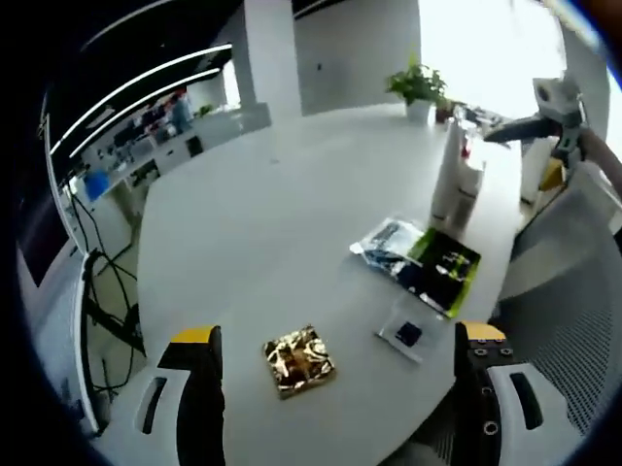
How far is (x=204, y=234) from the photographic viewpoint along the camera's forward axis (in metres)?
0.337

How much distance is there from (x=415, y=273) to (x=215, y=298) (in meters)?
0.261

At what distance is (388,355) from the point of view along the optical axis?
174 mm

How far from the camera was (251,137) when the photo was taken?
848 millimetres

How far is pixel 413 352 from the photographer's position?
6.74 inches

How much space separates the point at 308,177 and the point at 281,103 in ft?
8.283

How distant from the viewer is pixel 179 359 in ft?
0.198

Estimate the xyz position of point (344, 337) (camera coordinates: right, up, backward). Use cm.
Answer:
(1.4, -10.0, -19.3)

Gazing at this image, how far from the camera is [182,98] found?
7.563ft

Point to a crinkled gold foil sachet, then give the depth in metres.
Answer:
(298,360), 0.178 metres

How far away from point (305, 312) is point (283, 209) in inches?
8.25

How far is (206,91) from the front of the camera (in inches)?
116.41

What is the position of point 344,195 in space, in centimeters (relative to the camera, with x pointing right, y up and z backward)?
(2.6, 8.2, -38.0)

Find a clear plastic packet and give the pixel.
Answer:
(407, 336)

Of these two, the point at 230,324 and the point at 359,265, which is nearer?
the point at 230,324

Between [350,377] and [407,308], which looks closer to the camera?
[350,377]

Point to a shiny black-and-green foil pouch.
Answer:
[439, 274]

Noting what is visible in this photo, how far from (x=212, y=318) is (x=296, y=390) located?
13.7 centimetres

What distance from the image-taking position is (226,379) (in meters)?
0.160
